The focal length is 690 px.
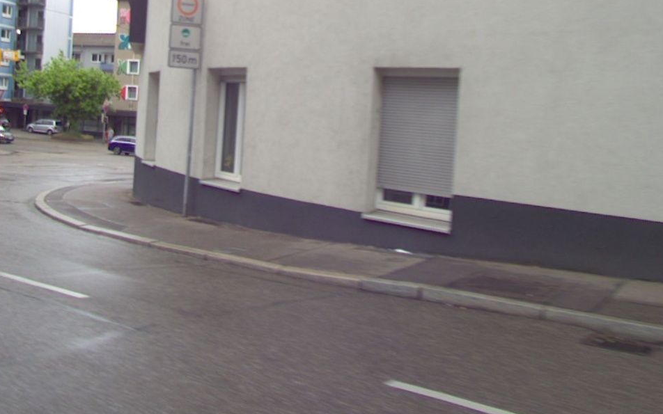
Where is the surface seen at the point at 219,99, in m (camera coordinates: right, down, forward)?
(-2.01, -1.87, 12.29)

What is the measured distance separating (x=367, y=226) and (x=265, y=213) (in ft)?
6.51

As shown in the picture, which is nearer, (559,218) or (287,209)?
(559,218)

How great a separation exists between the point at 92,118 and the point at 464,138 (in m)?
71.1

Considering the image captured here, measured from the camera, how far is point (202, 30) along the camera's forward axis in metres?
12.1

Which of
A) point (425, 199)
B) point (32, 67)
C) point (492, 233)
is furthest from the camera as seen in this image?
point (32, 67)

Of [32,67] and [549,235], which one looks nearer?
[549,235]

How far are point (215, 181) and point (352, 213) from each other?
11.5 feet

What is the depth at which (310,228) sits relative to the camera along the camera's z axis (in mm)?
10440

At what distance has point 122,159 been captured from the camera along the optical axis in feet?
137

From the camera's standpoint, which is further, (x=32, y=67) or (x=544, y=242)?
(x=32, y=67)

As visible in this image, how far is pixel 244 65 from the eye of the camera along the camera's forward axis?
11740mm

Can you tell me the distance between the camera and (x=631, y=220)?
799cm

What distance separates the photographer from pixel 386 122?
9794mm

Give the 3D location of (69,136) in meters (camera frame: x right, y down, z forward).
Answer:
(-26.14, -6.67, 66.33)

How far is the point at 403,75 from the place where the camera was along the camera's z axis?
9.62 meters

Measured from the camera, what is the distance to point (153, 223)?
37.4ft

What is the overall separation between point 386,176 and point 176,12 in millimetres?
4982

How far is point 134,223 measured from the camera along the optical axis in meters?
11.5

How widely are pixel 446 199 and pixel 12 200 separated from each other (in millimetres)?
10464

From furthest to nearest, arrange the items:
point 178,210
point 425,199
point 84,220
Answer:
1. point 178,210
2. point 84,220
3. point 425,199

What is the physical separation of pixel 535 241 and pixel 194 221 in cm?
560

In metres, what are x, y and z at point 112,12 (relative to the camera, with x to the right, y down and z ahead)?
(-23.82, -20.63, 71.96)
